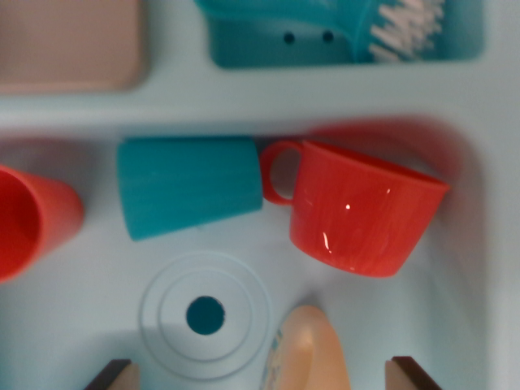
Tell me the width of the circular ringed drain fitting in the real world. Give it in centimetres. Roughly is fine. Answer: ~6 cm
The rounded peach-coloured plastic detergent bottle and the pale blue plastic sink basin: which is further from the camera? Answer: The pale blue plastic sink basin
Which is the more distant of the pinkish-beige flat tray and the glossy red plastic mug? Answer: The glossy red plastic mug
